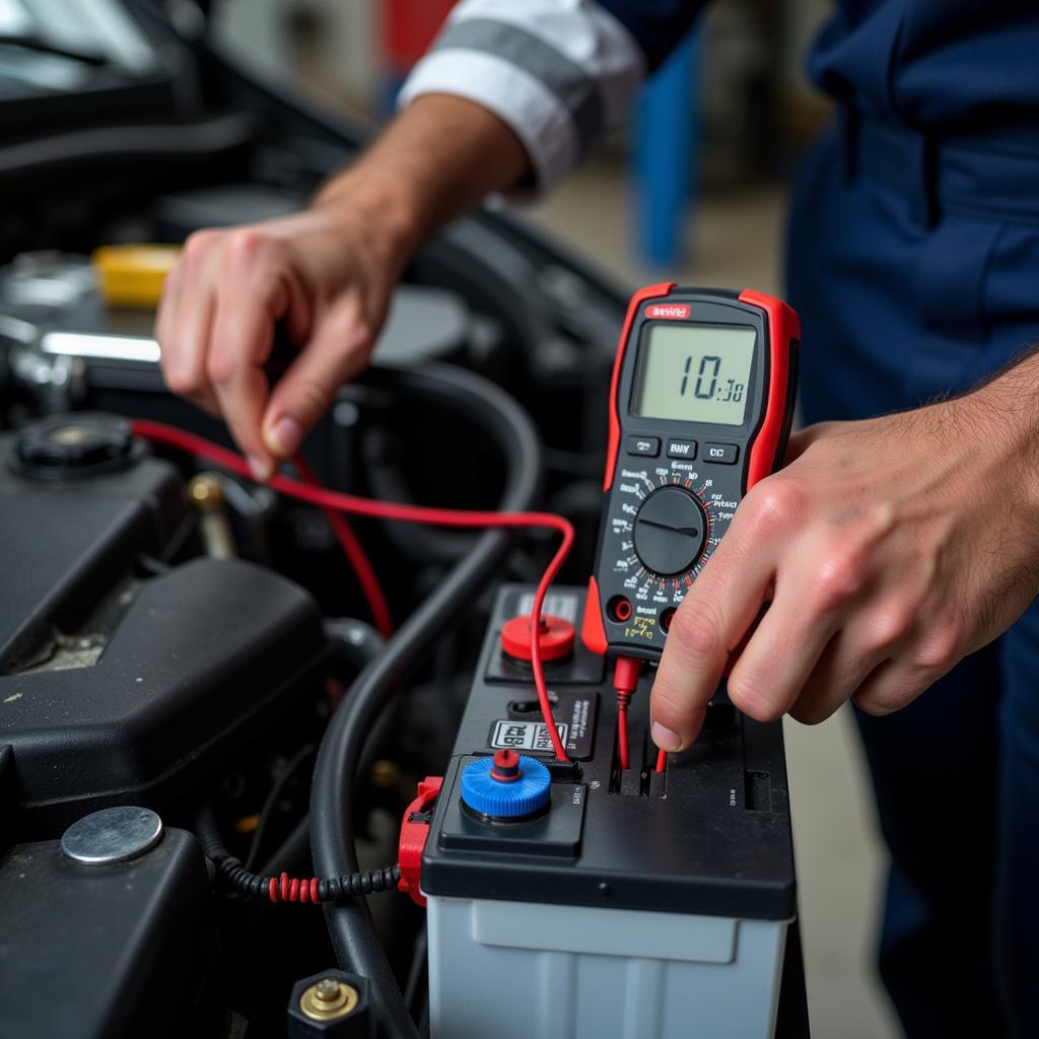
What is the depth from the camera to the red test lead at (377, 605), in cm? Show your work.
Edges: (130, 424), (561, 738)
Physical size parallel to the image plane ≈ 34.4 cm
Size in pixels = √((561 − 130)² + (738 − 424)²) = 533 px
Focal length ≈ 1210 px
Depth = focal length × physical size / size in pixels = 1210 × 34.4 / 533 = 78.1 cm
